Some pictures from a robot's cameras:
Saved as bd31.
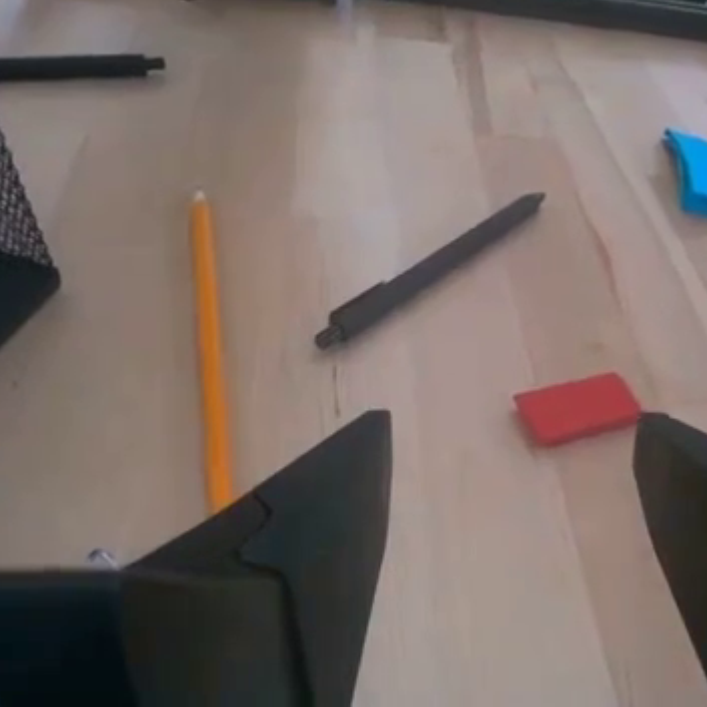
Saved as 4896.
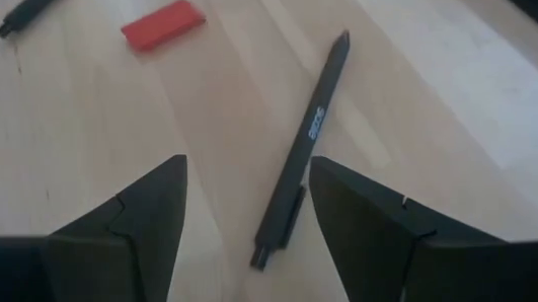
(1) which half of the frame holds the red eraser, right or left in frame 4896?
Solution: Left
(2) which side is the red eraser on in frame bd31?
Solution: Right
